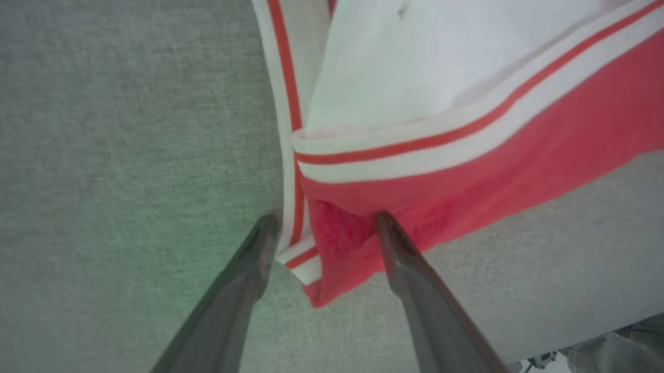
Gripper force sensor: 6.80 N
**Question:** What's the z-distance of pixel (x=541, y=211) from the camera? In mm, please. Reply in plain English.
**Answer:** I'd say 126 mm.

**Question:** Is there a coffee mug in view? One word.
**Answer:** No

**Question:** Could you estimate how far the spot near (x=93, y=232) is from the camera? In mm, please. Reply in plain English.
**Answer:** Somewhere near 99 mm.

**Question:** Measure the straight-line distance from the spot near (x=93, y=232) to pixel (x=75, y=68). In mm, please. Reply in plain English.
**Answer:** It comes to 62 mm.

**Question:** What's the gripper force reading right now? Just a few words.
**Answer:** 6.80 N

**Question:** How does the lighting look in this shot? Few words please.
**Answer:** Dim, slightly hazy

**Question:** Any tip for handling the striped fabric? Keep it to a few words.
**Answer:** Pinch an edge, lift gently

